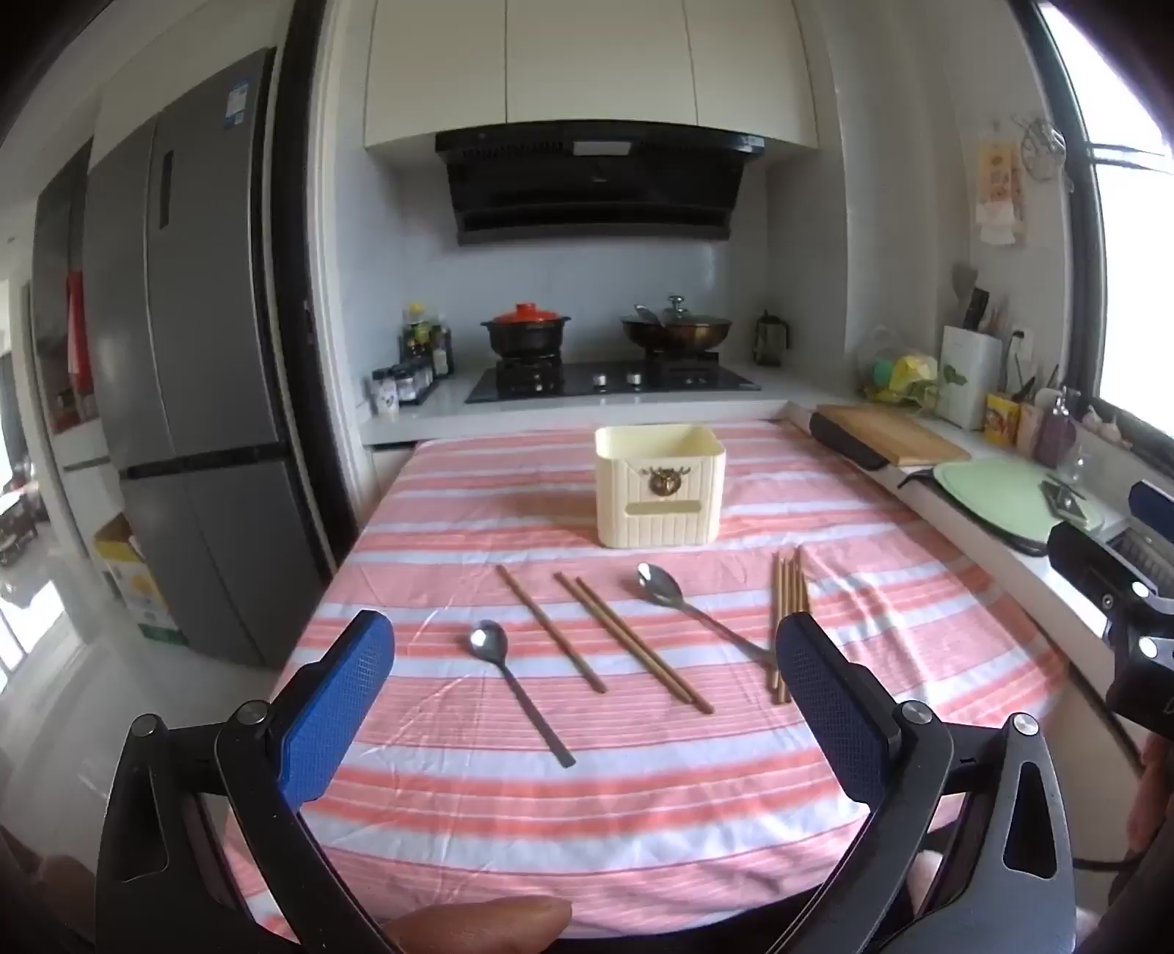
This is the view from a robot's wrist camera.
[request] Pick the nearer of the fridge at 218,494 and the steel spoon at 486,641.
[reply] The steel spoon.
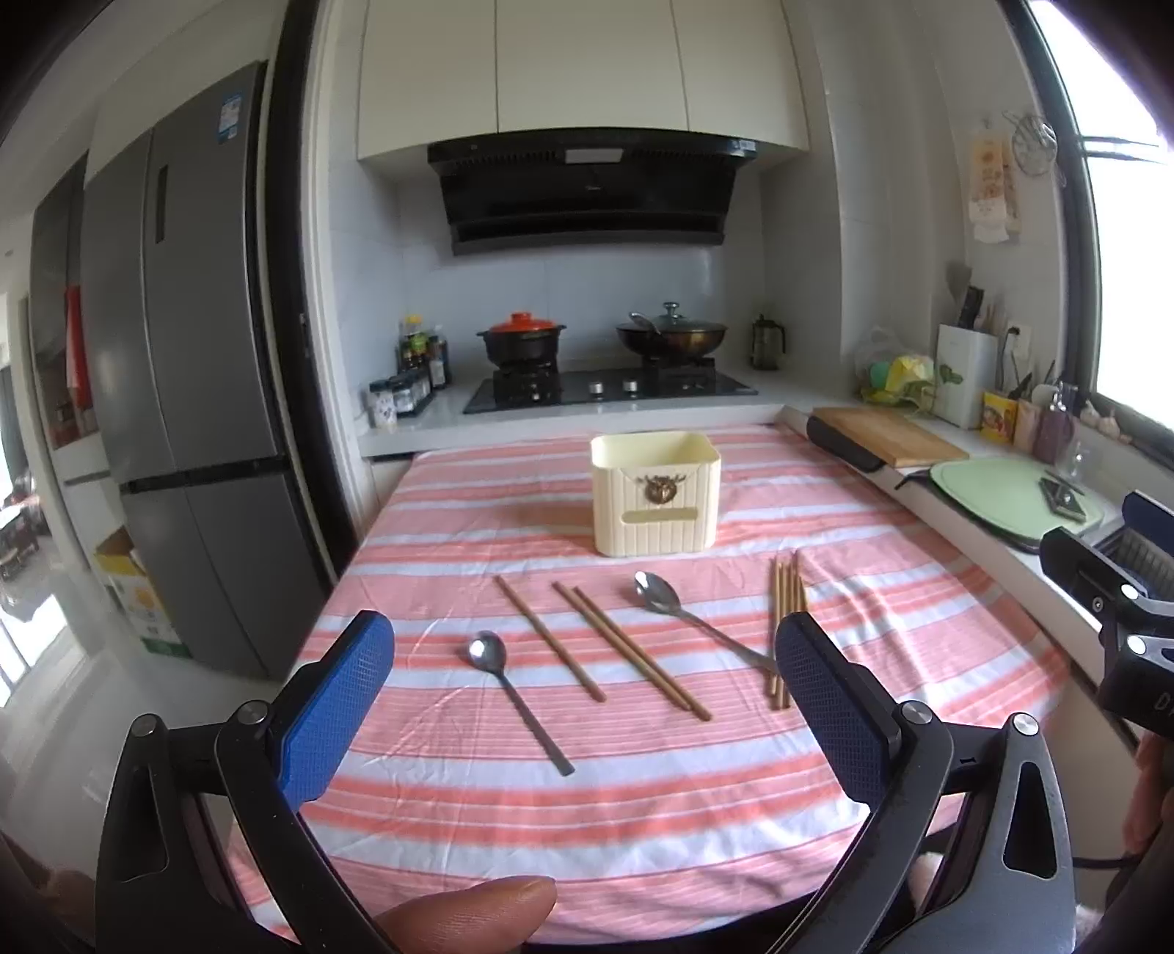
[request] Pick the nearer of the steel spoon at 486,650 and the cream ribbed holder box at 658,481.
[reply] The steel spoon.
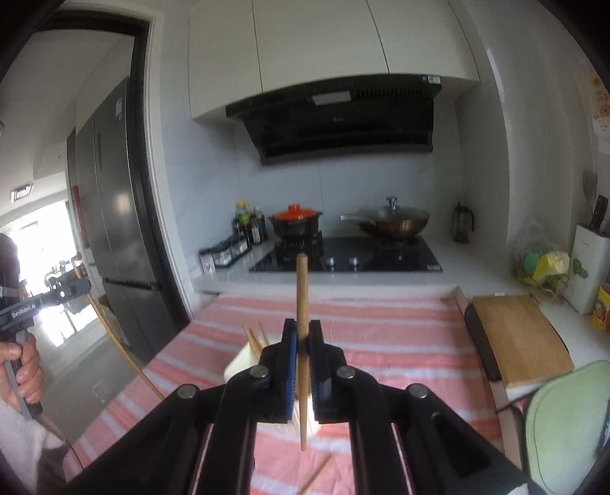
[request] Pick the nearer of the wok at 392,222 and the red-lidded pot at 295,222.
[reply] The wok.
